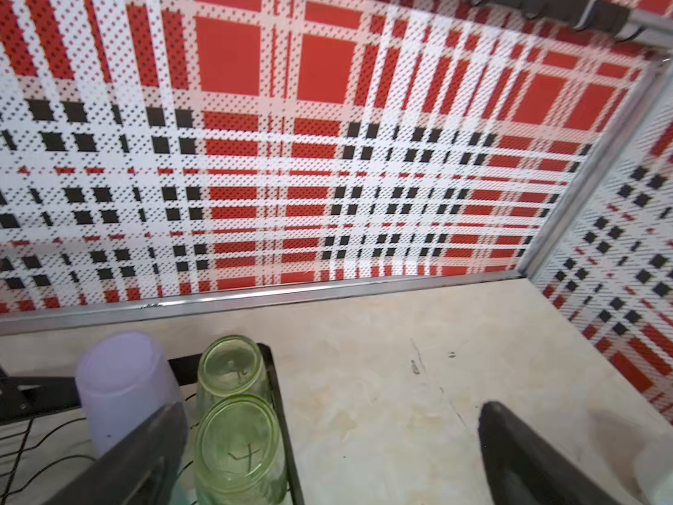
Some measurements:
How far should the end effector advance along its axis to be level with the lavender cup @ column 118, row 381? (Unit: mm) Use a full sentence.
The axial distance from the jaws to the lavender cup @ column 118, row 381 is 111 mm.
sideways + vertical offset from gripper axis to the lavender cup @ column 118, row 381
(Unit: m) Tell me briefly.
Go 0.169 m left and 0.114 m down.
